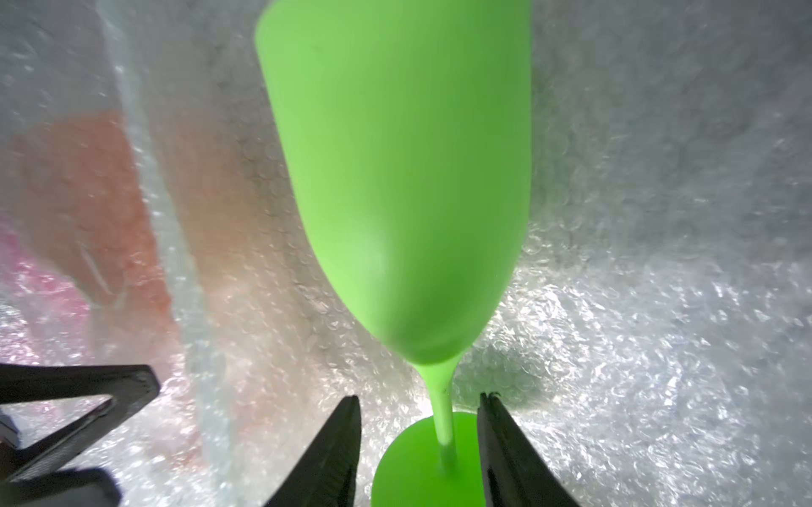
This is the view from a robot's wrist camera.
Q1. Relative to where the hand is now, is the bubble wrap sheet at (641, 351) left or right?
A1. Right for the bubble wrap sheet at (641, 351).

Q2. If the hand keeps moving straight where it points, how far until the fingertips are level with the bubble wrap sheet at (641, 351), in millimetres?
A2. About 30 mm along the axis.

